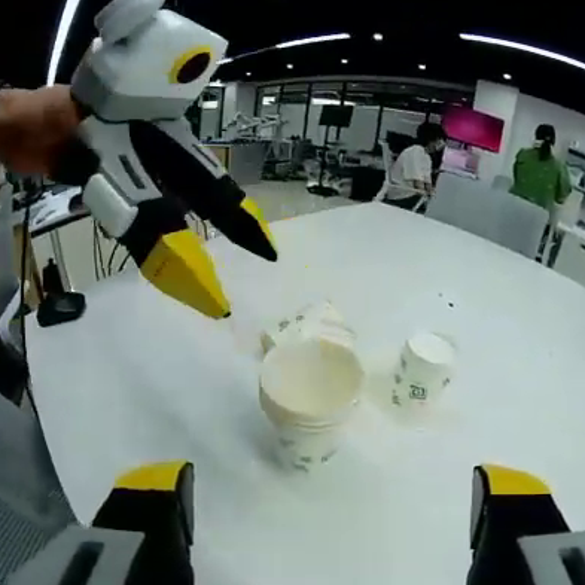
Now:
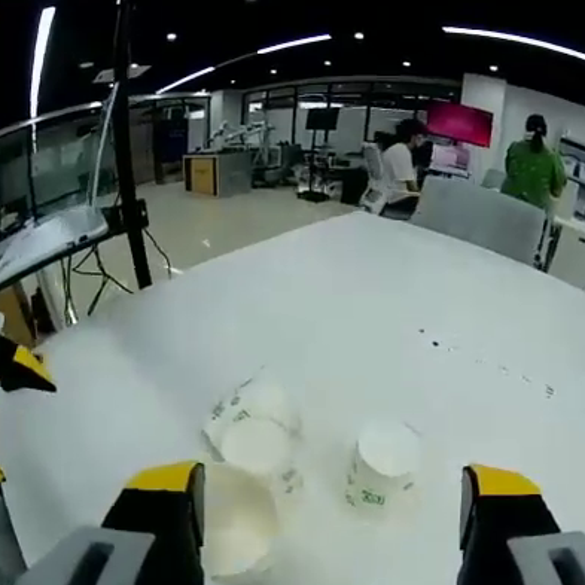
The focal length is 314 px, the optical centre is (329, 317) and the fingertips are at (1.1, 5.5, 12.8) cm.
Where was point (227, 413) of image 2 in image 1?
[292, 325]
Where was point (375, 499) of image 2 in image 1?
[420, 393]
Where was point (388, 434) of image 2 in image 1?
[430, 338]
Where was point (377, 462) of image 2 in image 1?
[425, 353]
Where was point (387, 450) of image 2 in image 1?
[431, 349]
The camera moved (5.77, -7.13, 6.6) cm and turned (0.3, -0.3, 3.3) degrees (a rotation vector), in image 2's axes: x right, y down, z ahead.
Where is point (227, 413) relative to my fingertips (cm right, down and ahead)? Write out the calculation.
In image 1: (292, 325)
Lens distortion: too large to triangulate
Depth by eye ≈ 26.7 cm
Right of the camera ≈ -9.4 cm
Down from the camera ≈ 8.8 cm
From the fingertips = (right, down, depth) - fingertips = (-9.4, 8.8, 26.7) - (1.1, 5.5, 12.8) = (-10.5, 3.3, 13.9) cm
Is that point where the fingertips would close? no
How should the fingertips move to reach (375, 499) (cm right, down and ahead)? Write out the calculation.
In image 1: (420, 393)
Lens distortion: too large to triangulate
Depth by eye ≈ 21.7 cm
Right of the camera ≈ 3.7 cm
Down from the camera ≈ 14.5 cm
From the fingertips = (right, down, depth) - fingertips = (3.7, 14.5, 21.7) - (1.1, 5.5, 12.8) = (2.6, 9.0, 8.9) cm
Is that point where the fingertips would close? no
